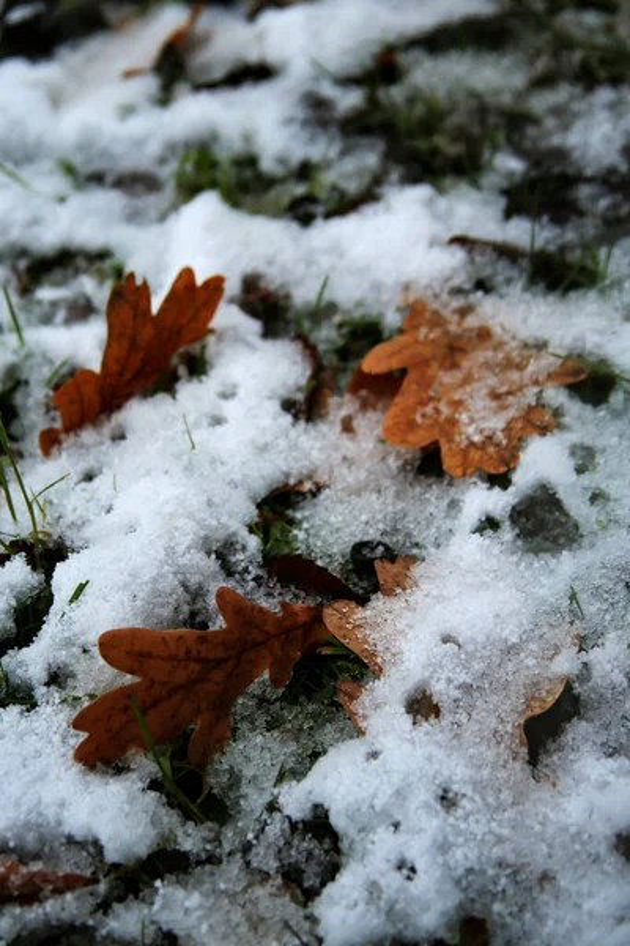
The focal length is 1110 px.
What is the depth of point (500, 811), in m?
0.322
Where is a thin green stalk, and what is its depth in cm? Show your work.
Location: (164, 768)
Edge pixels: (131, 694), (197, 823)
Span in pixels = sqrt((197 - 131)^2 + (823 - 694)^2) = 145 px
Actual span: about 4.3 cm
Distance = focal length * actual span / span in pixels = 1110 * 4.3 / 145 = 32.9 cm
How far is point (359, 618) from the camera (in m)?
0.361
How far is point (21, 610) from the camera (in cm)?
37.1
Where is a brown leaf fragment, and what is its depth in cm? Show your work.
Location: (192, 678)
Edge pixels: (76, 751), (318, 612)
Span in pixels = sqrt((318 - 76)^2 + (751 - 612)^2) = 279 px
Actual span: about 8.6 cm
Distance = focal length * actual span / span in pixels = 1110 * 8.6 / 279 = 34.2 cm
